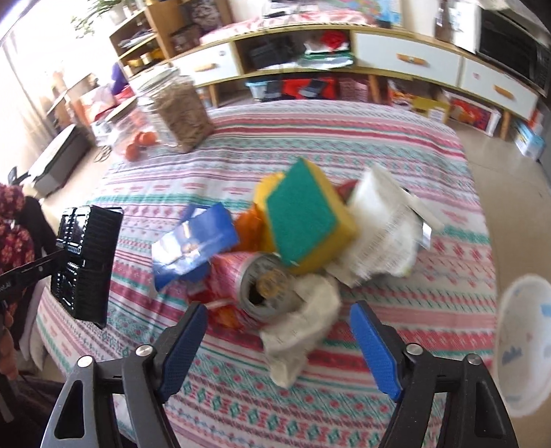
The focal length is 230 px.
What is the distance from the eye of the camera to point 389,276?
7.55 inches

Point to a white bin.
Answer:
(531, 350)

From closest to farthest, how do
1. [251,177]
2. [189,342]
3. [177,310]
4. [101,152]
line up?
[189,342], [177,310], [251,177], [101,152]

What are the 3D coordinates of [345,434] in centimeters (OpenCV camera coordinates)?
(5.6, 16.7, 11.8)

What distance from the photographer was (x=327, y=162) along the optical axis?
0.292m

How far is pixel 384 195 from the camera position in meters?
0.163

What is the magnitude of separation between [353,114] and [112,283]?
46.1 cm

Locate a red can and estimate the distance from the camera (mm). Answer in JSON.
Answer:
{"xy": [256, 280], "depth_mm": 144}

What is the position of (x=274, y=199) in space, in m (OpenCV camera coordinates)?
(-0.001, -0.023, 0.211)

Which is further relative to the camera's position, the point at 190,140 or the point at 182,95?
the point at 190,140

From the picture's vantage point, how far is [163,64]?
3.014 feet

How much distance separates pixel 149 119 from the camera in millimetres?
332

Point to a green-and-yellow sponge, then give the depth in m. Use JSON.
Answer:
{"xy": [304, 221], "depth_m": 0.169}

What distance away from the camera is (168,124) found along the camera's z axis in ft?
1.073

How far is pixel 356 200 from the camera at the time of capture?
0.171 metres

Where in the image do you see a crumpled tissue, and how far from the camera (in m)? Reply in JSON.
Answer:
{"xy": [301, 328], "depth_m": 0.145}

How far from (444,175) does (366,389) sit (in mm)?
285

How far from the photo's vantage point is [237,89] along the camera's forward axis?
1.238 m

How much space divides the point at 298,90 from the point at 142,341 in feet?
3.547

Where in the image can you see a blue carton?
[193,243]

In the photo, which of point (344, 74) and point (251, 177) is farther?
point (344, 74)

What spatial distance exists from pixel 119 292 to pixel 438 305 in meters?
0.366
